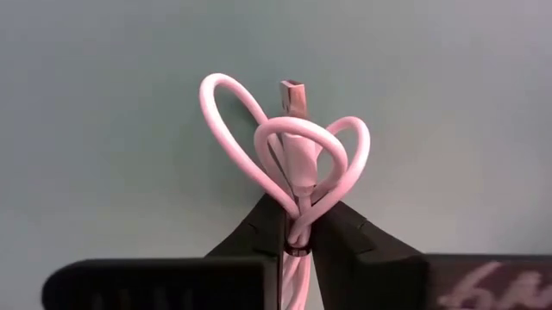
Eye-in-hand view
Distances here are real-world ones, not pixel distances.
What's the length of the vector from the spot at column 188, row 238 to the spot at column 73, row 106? That's roughly 2.7 inches.
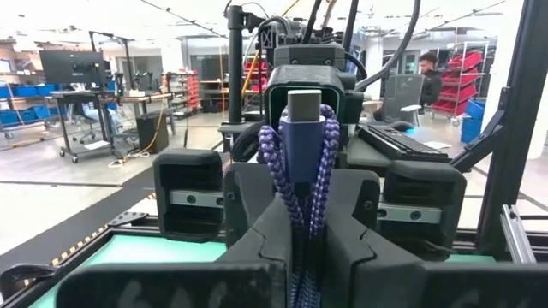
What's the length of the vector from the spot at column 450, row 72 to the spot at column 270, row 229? That's roughly 238.7 inches.
